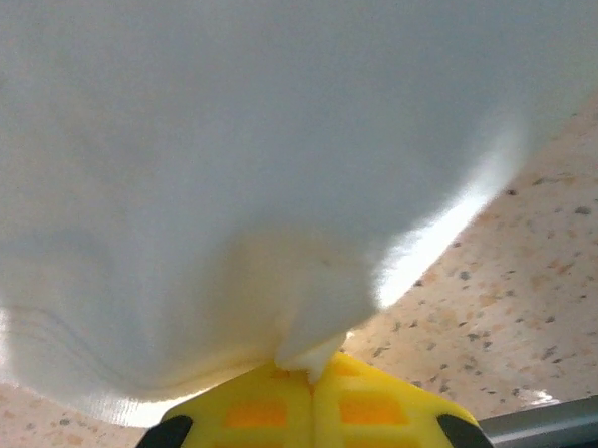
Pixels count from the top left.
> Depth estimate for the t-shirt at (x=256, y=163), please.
around 7.4 cm
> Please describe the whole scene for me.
A large piece of pale fabric fills most of the view, with a bit of it pinched between the yellow fingers of a gripper. Beneath it is a pinkish-beige surface with darker flecks, and a grey bar is partly visible at the lower right.
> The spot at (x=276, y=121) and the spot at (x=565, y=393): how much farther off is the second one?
around 3.1 cm
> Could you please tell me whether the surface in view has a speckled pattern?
Yes, it does.
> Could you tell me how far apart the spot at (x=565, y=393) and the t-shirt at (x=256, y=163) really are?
around 10.2 cm
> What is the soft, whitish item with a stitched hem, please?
A piece of fabric, possibly a garment
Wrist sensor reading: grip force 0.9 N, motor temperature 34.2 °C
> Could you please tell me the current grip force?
0.9 N
